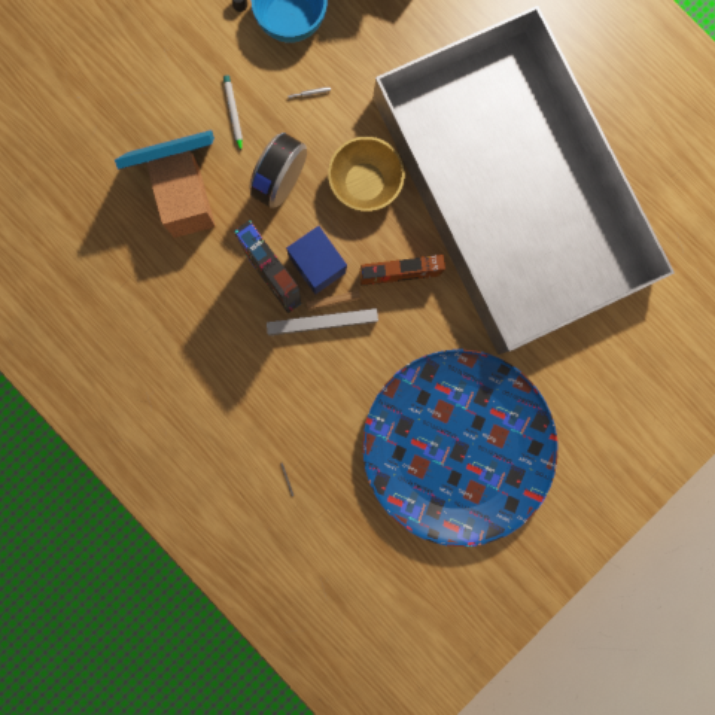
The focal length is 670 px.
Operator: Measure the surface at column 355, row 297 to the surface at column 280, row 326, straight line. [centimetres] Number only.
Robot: 9.8
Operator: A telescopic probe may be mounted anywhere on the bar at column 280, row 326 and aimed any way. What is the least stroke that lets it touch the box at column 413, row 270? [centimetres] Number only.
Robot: 3.4
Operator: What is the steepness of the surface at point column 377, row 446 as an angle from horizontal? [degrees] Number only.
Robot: 26
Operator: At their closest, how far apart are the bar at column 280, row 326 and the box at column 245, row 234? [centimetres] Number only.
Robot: 1.0
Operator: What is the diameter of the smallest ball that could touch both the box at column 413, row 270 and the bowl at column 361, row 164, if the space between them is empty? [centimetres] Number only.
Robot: 6.6
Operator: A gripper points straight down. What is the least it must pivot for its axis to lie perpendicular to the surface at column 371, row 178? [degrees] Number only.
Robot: 0
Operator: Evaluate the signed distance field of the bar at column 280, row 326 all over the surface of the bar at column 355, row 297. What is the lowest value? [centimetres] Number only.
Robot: 1.0
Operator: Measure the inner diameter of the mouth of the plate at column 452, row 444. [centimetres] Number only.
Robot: 23.0
